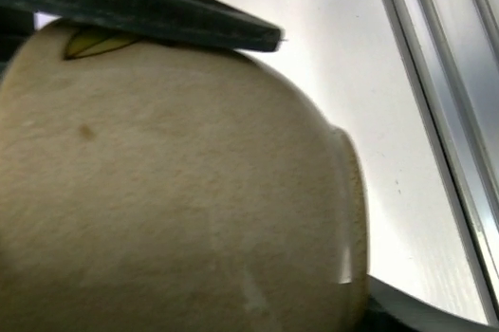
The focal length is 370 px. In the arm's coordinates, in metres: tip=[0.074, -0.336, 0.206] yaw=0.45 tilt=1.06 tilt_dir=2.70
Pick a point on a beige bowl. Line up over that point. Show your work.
Beige bowl: at (170, 231)
Spot straight below the gripper: (432, 208)
Offset right in the image ≈ 0.057 m, ignoring height (the point only appears left of the landing spot because of the viewpoint)
Offset up in the image ≈ 0.024 m, ignoring height (the point only appears below the landing spot because of the viewpoint)
Image right, in the arm's axes = (cos(yaw), sin(yaw)) = (cos(0.45), sin(0.45)) = (0.900, 0.435)
Image up, in the arm's axes = (-sin(yaw), cos(yaw)) = (-0.435, 0.900)
Move = offset right · image right + offset up · image up = 0.057 · (0.900, 0.435) + 0.024 · (-0.435, 0.900) = (0.041, 0.046) m
Goal = tip + move = (0.074, -0.336) + (0.041, 0.046) = (0.115, -0.290) m
Length of the move = √(0.041² + 0.046²) = 0.062 m
Already lined up (within 0.02 m)? 0.062 ≥ 0.02, so no
